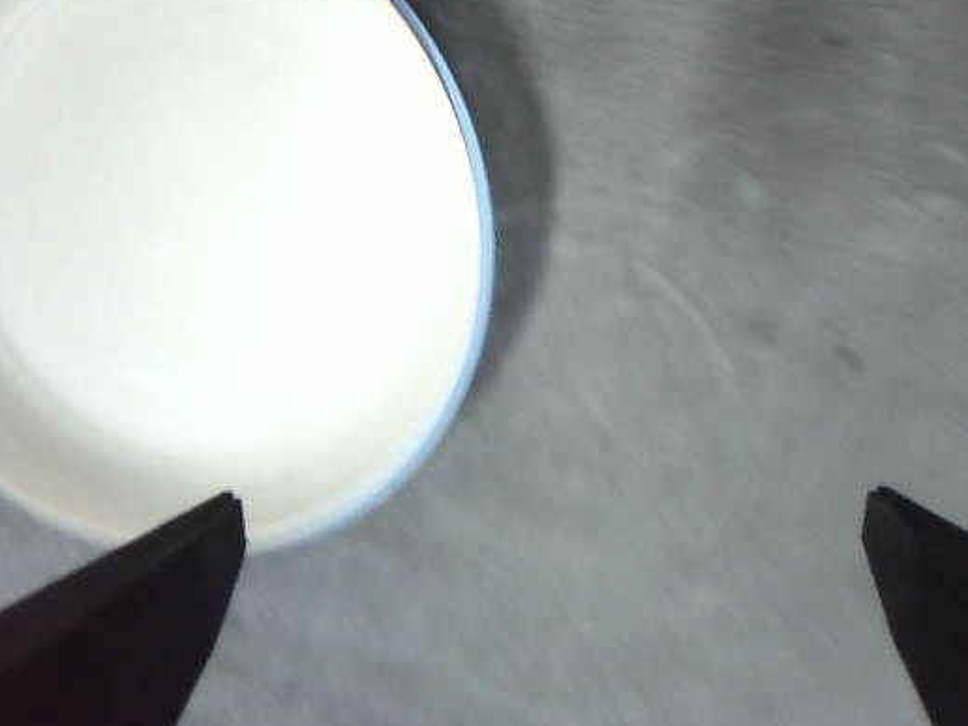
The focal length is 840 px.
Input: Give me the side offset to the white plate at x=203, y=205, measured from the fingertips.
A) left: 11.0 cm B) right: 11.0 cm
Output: A
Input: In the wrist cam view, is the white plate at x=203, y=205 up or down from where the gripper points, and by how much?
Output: up: 0.8 cm
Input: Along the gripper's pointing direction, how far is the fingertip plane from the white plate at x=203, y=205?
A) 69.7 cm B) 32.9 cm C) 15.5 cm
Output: C
